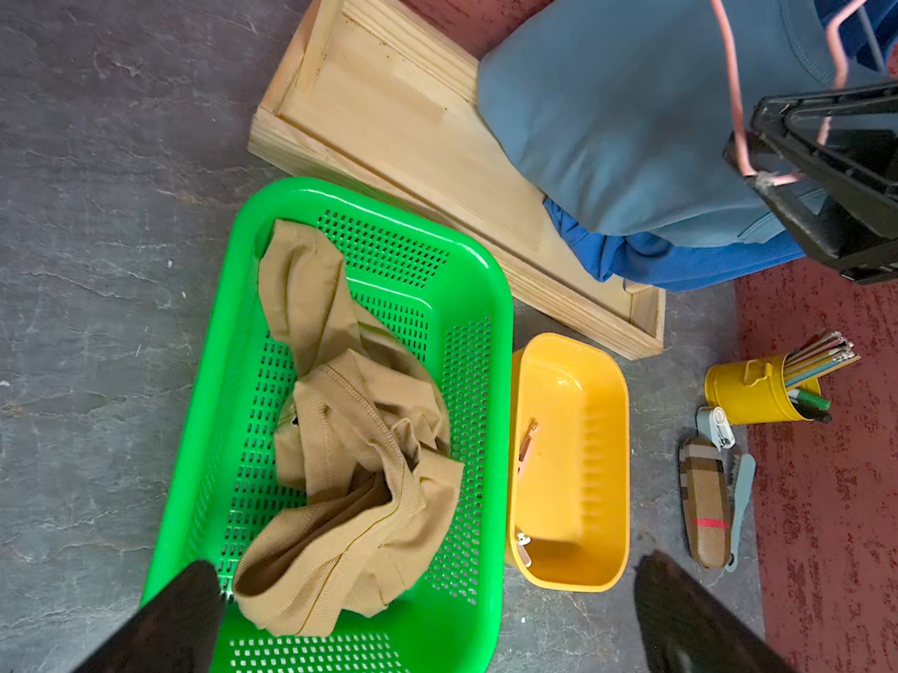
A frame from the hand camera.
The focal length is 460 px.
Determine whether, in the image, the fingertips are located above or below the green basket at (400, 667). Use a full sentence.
In the image, the fingertips are above the green basket at (400, 667).
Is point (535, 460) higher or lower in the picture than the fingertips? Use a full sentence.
In the picture, point (535, 460) appears higher than the fingertips.
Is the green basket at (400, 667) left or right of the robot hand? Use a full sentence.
Horizontally, the green basket at (400, 667) is offset from the gripper to the left.
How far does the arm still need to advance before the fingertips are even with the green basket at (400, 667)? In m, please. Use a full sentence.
Measured along the approach axis, the fingertips are short of the green basket at (400, 667) by 0.147 m.
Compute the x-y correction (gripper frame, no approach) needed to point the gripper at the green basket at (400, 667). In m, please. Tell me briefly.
You'd move 0.023 m left and 0.310 m down.
